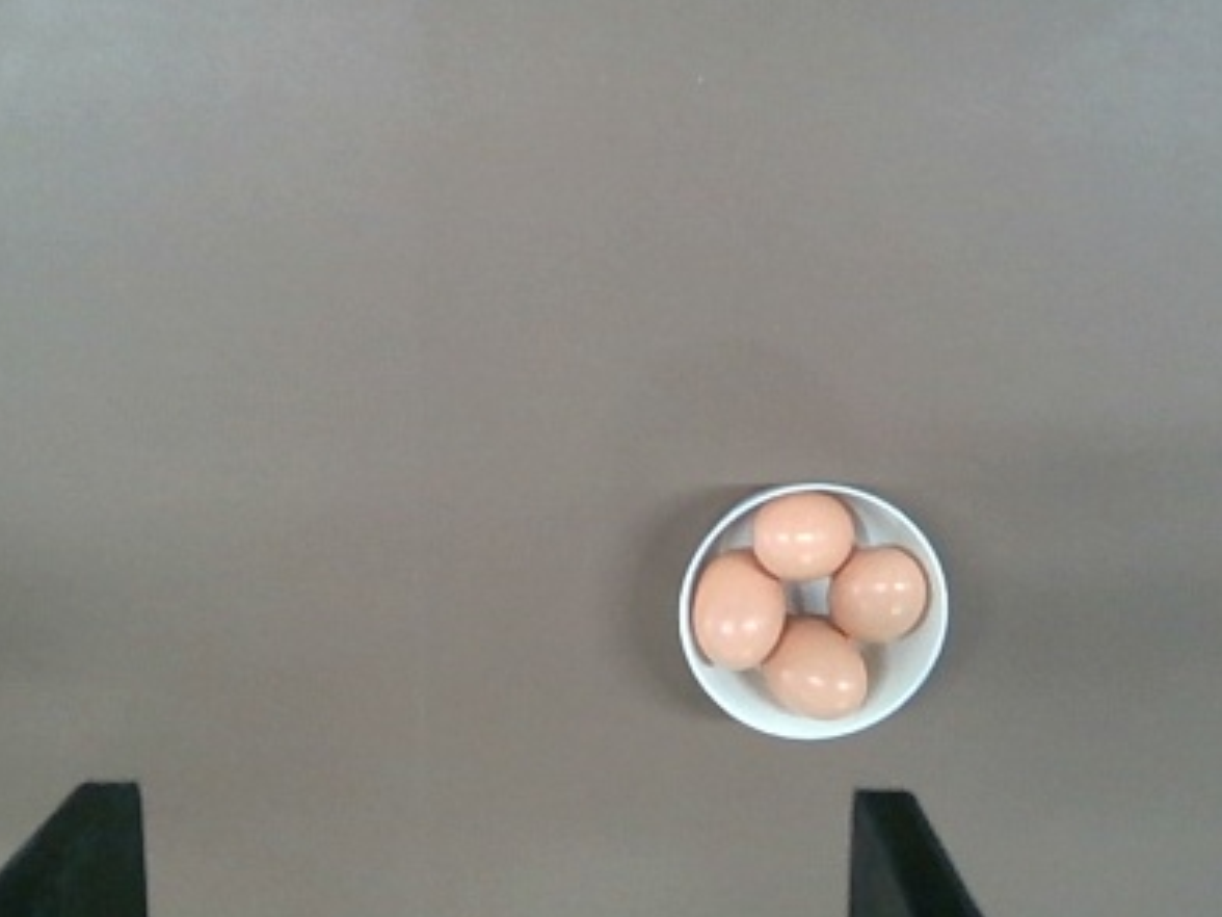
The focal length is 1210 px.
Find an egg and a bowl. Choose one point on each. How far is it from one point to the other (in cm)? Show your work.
Egg: pixel (818, 675), depth: about 53.0 cm
Bowl: pixel (902, 665), depth: about 54.6 cm
Difference in the image plane: about 4.1 cm
Depth difference = 54.6 - 53.0 = 1.6 cm
Total distance = sqrt(difference in the image plane^2 + depth difference^2) = sqrt(4.1^2 + 1.6^2) = 4.4 cm
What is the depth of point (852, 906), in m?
0.150
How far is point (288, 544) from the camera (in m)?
0.582
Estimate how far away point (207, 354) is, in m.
0.567
